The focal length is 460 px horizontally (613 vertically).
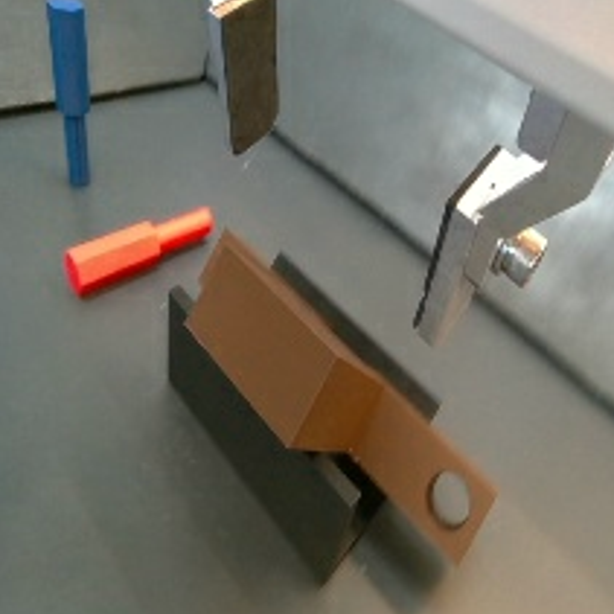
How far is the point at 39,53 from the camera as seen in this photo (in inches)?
15.97

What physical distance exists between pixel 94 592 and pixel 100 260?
0.494ft

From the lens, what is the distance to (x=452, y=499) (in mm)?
250

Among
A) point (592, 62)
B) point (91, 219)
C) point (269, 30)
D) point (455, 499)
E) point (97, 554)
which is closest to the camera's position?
point (592, 62)

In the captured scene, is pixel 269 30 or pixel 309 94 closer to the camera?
pixel 269 30

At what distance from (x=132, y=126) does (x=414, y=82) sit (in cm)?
27.0

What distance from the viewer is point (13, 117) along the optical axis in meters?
0.394

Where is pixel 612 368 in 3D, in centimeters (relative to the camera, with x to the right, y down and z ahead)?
(22.0, 3.3, 32.5)

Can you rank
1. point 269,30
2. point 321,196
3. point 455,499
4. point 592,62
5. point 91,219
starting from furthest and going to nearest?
point 321,196 > point 91,219 > point 455,499 > point 269,30 > point 592,62

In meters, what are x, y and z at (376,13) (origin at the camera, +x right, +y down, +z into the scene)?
(0.071, -0.224, 0.458)

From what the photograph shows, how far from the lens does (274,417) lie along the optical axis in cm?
16.2

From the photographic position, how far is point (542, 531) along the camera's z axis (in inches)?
9.82

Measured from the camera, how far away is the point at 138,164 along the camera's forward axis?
1.285 feet

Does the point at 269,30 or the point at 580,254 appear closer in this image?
the point at 269,30

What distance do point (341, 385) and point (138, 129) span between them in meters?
0.343

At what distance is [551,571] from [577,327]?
6.19 inches

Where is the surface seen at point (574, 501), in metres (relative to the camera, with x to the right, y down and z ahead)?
(0.157, 0.086, 0.267)

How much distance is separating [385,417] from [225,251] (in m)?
0.095

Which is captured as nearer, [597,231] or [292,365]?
[292,365]

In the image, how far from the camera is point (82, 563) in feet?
0.623

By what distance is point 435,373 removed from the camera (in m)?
0.309

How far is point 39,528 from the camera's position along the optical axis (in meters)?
0.194

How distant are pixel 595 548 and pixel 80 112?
0.387 metres
